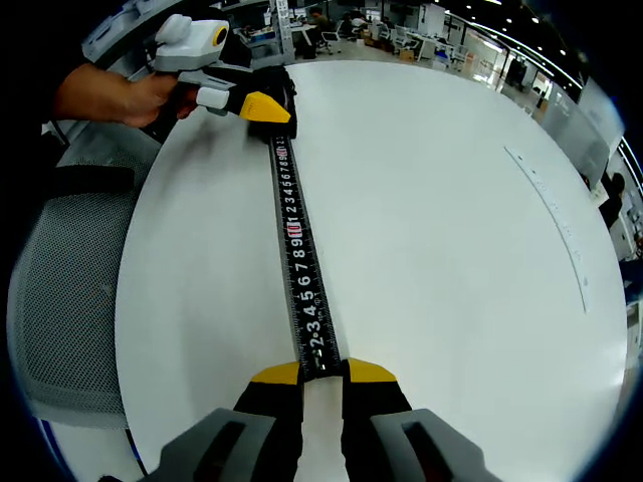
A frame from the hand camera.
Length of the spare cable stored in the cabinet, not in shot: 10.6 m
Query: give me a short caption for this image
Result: A black tape measure stretched across a white table in an office.
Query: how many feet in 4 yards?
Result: 4 yards is 12 feet.
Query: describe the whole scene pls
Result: A wide-angle view looks over a white tabletop with a black numbered tape running away from the camera. At the upper left a hand holds a white, grey and yellow device near the far end of the tape, with a grey mesh chair below it. Desks, office chairs and ceiling lights fill the background.
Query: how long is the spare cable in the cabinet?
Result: 10.6 m
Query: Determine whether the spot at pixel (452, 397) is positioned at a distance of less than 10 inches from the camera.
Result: yes
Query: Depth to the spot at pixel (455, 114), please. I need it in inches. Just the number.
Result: 10.2
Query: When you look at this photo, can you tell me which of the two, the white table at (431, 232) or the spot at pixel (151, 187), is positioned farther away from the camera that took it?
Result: spot at pixel (151, 187)
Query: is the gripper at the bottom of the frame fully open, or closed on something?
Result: It's closed on the near end of the black tape, with the yellow-tipped fingers on either side of it.
